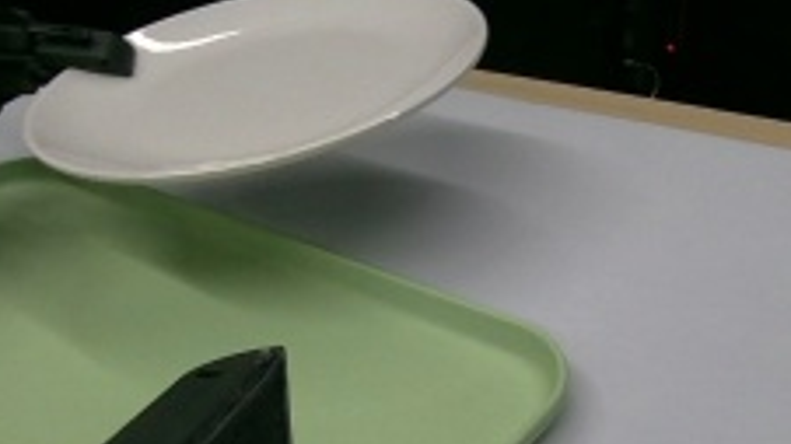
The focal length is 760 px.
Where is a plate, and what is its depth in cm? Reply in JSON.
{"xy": [278, 71], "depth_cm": 37.3}
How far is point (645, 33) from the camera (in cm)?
131.0
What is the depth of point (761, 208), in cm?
36.3
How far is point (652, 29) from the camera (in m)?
1.307
